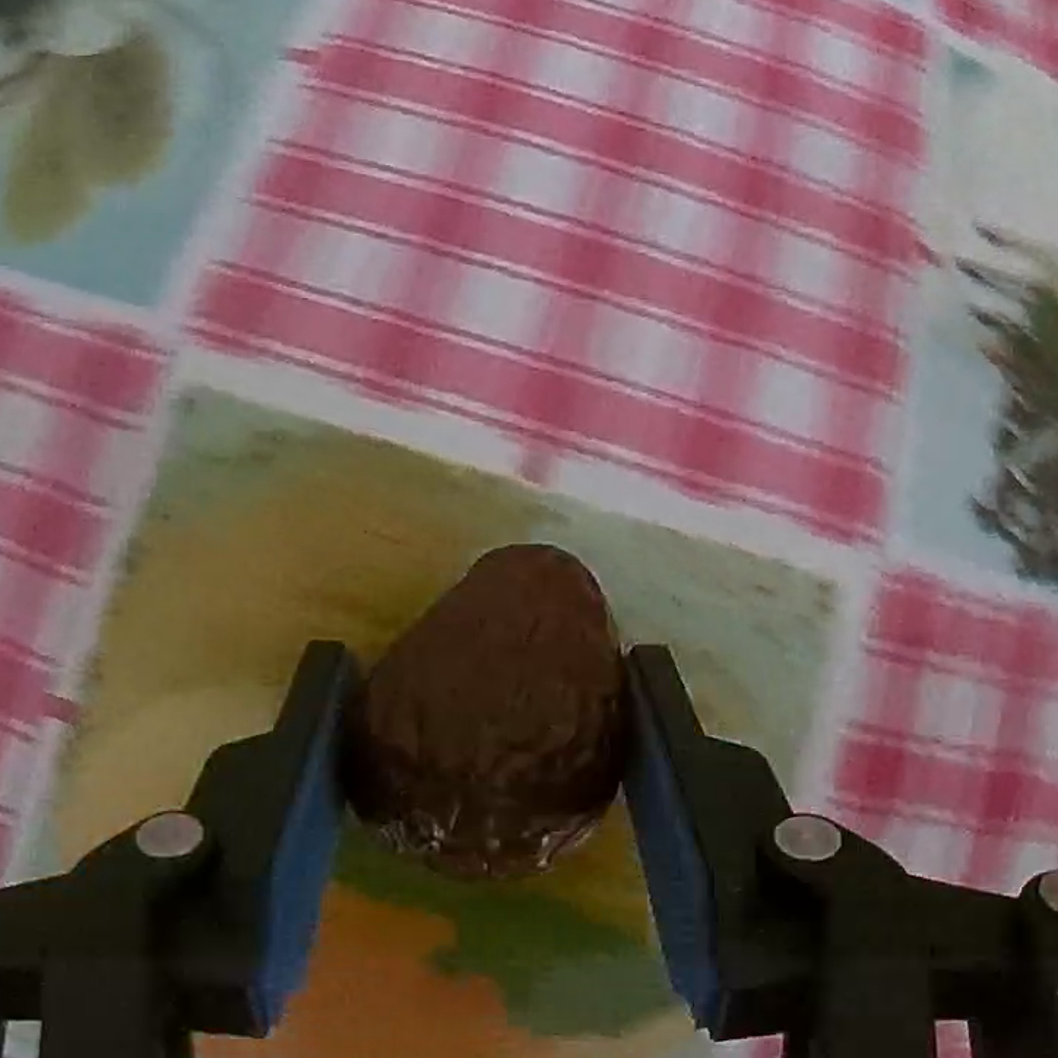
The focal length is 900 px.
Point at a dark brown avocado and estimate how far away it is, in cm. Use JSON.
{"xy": [487, 702], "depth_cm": 9.7}
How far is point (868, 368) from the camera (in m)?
0.15
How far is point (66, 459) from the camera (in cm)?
13.7
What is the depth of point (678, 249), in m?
0.15
